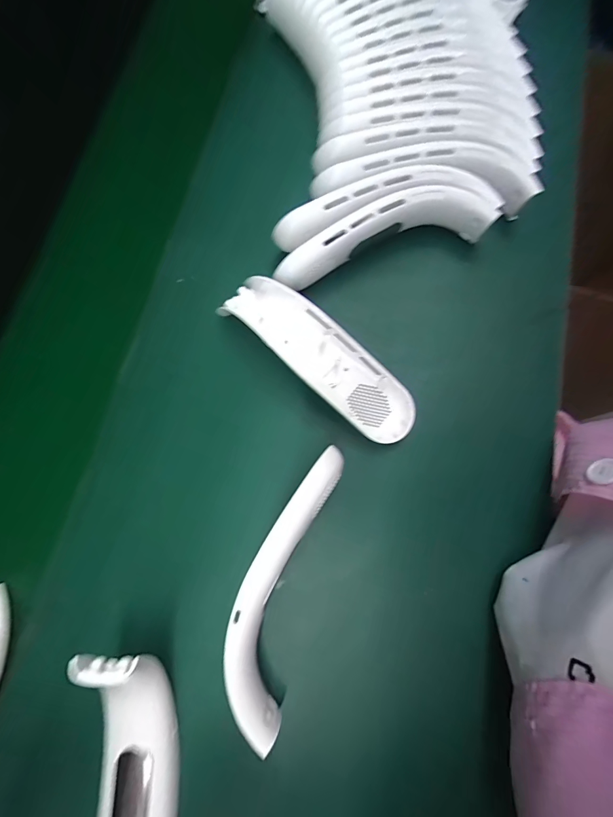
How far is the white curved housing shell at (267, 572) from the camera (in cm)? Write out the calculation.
Endpoints: (332, 445), (256, 756)
True size ≈ 23.4 cm
Size in the image = √((332 − 256)² + (756 − 445)²) = 320 px
Focal length ≈ 370 px
Depth = focal length × true size ÷ size in the image = 370 × 23.4 ÷ 320 = 27.1 cm
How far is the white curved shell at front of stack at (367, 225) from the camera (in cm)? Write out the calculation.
Endpoints: (273, 273), (499, 211)
True size ≈ 21.2 cm
Size in the image = √((499 − 273)² + (273 − 211)²) = 234 px
Depth = focal length × true size ÷ size in the image = 370 × 21.2 ÷ 234 = 33.5 cm
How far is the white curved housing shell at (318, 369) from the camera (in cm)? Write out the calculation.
Endpoints: (240, 287), (410, 429)
True size ≈ 18.8 cm
Size in the image = √((410 − 240)² + (429 − 287)²) = 222 px
Depth = focal length × true size ÷ size in the image = 370 × 18.8 ÷ 222 = 31.3 cm
